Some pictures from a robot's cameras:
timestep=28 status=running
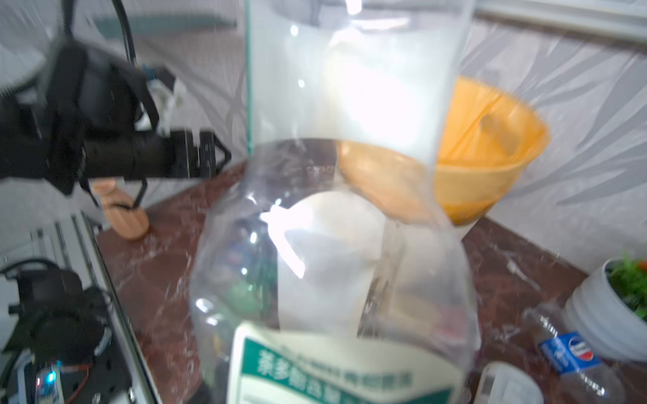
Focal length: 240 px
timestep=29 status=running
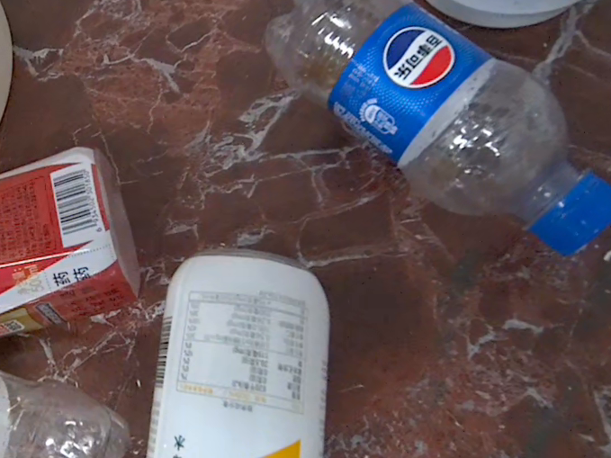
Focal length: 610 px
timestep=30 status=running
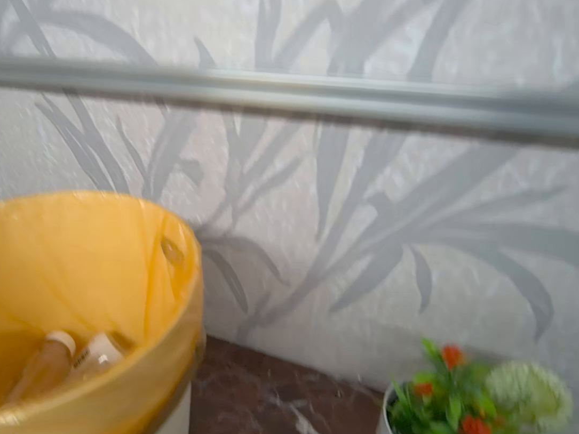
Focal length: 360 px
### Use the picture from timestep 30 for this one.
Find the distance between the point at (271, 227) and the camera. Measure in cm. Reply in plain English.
That's 53.3 centimeters.

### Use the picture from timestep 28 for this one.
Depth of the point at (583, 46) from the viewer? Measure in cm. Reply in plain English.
The point at (583, 46) sits about 41.1 centimeters away.

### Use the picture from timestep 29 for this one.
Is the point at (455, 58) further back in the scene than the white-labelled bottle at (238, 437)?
Yes

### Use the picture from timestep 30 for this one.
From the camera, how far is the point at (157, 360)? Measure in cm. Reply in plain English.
I'd estimate 20.2 centimeters.

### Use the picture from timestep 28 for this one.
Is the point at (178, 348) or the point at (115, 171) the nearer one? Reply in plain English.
The point at (115, 171) is in front.

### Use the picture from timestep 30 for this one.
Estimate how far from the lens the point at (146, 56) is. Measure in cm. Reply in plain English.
The point at (146, 56) sits about 46.3 centimeters away.

